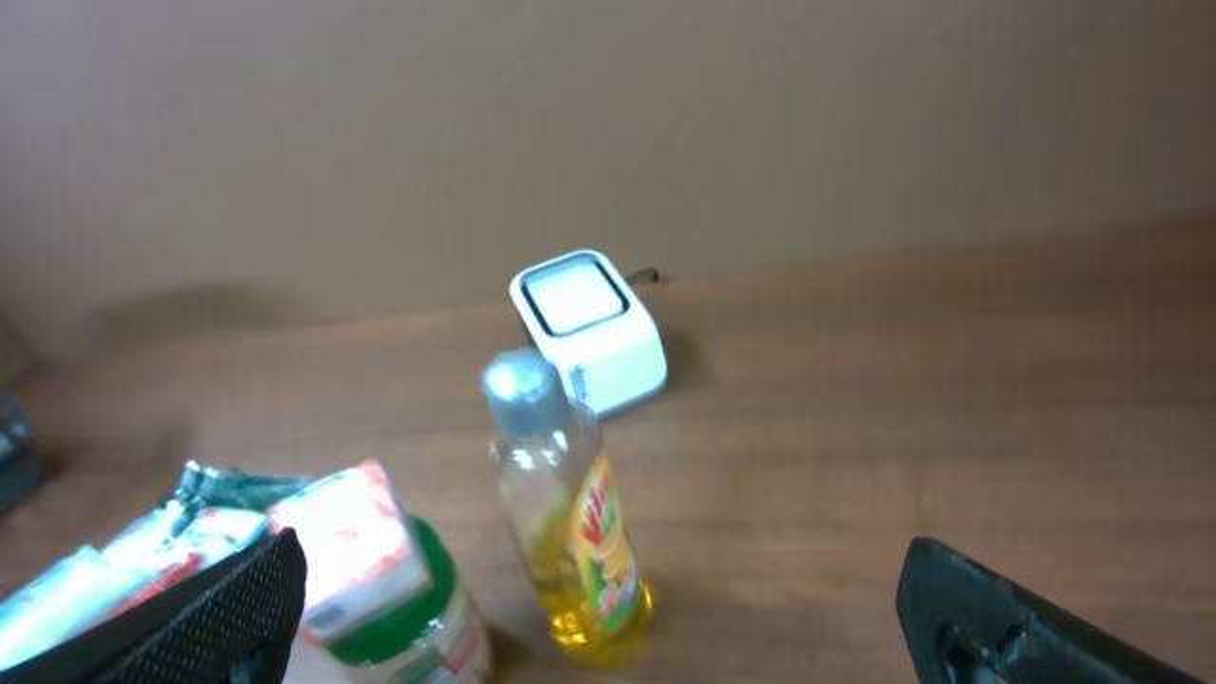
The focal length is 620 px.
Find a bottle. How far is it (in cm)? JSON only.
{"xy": [546, 449], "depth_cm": 25.1}
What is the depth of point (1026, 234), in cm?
56.5
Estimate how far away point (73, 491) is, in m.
0.56
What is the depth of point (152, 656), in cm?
6.4
